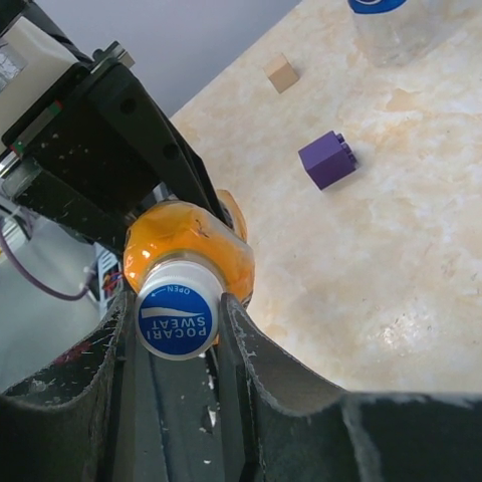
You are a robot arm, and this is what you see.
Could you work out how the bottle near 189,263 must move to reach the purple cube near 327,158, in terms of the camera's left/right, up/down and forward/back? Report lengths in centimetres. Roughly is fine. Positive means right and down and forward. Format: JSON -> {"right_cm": 12, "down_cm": -9, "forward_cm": 24}
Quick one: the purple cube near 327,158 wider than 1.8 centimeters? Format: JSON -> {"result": true}
